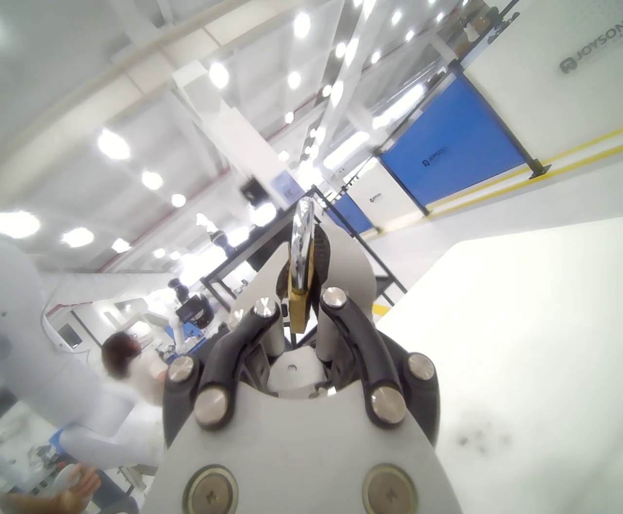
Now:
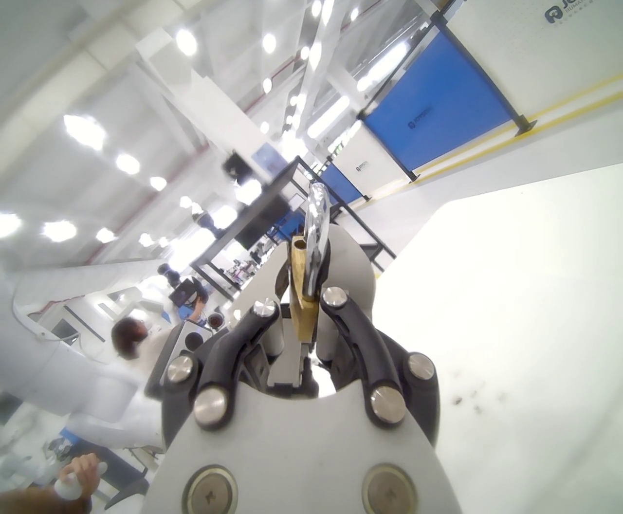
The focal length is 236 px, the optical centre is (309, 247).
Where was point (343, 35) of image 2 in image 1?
[364, 76]
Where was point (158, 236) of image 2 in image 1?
[171, 250]
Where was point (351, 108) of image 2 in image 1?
[368, 143]
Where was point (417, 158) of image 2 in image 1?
[431, 194]
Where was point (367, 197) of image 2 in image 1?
[379, 229]
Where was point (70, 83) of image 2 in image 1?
[109, 103]
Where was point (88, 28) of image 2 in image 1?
[131, 55]
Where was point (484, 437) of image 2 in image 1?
[487, 477]
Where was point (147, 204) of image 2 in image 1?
[165, 219]
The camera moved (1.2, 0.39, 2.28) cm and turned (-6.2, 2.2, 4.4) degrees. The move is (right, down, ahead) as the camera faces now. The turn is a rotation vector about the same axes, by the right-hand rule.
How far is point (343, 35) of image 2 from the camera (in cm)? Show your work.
In image 1: (364, 76)
Lens distortion: too large to triangulate
Depth: about 513.4 cm
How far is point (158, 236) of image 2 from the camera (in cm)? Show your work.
In image 1: (171, 250)
Lens distortion: small
With the camera's turn undone = (171, 250) rotated by (6.2, -2.2, -4.4) degrees = (158, 235)
Parallax in y = 235 - 236 = -1 px, too small to triangulate
Depth: about 617.5 cm
